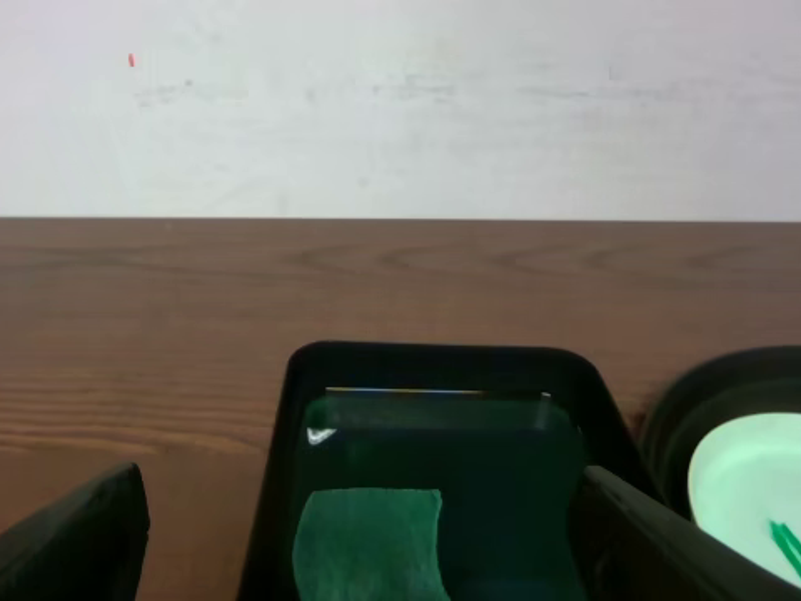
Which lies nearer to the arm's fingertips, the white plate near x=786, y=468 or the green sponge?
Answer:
The closer one is the green sponge.
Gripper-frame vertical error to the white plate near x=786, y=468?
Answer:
Go 5.8 inches down.
